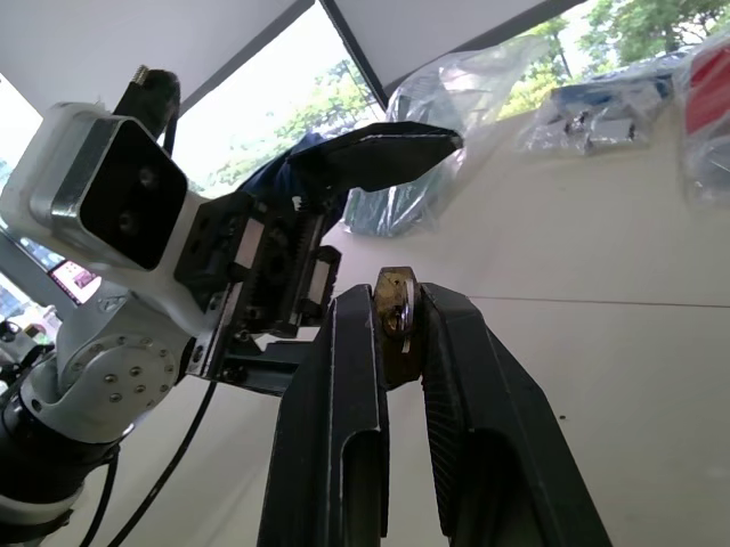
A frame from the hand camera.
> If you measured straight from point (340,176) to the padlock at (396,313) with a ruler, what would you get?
The padlock at (396,313) lies at a distance from point (340,176) of about 3.5 in.
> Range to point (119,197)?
The camera is separated from point (119,197) by 5.4 in.
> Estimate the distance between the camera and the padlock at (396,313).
In this image, the depth of the padlock at (396,313) is roughly 3.7 in.
